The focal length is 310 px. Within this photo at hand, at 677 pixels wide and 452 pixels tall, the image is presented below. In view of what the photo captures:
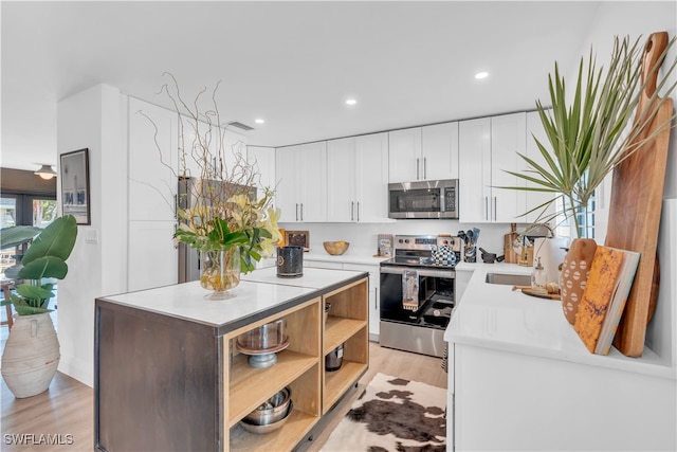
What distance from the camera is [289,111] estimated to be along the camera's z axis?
3.14 m

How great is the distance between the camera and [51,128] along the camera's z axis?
3758 mm

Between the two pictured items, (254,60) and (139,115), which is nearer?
(254,60)

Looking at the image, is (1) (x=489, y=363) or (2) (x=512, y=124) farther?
(2) (x=512, y=124)

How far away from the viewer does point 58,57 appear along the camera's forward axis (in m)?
2.12

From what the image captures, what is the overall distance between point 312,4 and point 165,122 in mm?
2119

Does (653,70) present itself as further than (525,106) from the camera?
No

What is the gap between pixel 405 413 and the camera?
214cm

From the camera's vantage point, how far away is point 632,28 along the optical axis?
1.20 meters

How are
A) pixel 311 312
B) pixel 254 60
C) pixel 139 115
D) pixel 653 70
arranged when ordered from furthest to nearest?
1. pixel 139 115
2. pixel 254 60
3. pixel 311 312
4. pixel 653 70

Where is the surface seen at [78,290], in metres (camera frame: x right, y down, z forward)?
(-2.26, 0.56, 2.71)

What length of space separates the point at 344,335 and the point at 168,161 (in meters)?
2.40

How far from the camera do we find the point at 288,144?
14.4ft

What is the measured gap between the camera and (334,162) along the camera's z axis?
161 inches

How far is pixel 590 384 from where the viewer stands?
34.5 inches

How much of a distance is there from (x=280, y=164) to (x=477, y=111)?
2652 mm

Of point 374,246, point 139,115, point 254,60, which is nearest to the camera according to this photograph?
point 254,60

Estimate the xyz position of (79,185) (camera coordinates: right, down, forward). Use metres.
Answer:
(-2.23, -0.35, 2.68)

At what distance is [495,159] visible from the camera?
315 centimetres

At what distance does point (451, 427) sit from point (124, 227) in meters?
2.89

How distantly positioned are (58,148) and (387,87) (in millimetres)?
3029

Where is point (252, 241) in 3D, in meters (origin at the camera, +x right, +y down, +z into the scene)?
(-0.41, 0.08, 1.49)

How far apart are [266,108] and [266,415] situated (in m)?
2.59
